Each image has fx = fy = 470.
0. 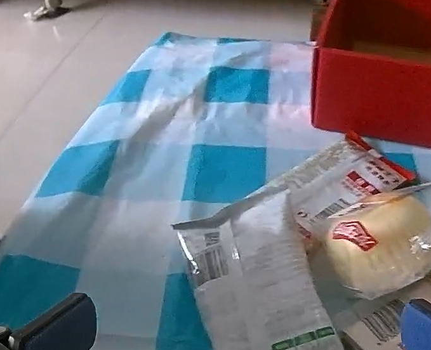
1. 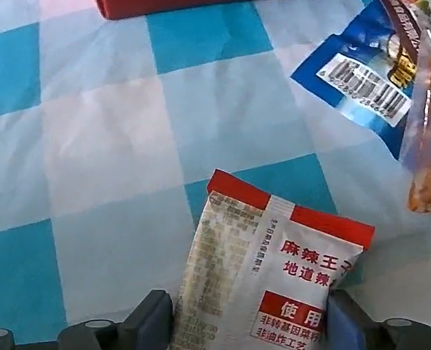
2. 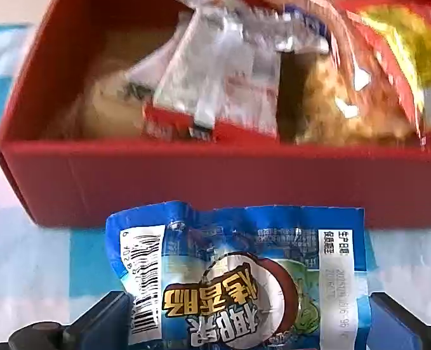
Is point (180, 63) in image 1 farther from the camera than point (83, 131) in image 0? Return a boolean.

False

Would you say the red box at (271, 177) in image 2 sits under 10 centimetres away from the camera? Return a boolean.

False

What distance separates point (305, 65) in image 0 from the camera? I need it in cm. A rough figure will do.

43 centimetres

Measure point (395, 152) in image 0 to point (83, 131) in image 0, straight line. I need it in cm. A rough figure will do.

25 centimetres

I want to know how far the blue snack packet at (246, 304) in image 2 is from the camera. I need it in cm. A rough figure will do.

13 centimetres

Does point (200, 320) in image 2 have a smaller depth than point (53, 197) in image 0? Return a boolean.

True

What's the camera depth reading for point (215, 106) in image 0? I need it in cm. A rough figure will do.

39 centimetres

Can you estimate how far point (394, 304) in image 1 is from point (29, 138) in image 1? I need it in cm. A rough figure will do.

17 centimetres

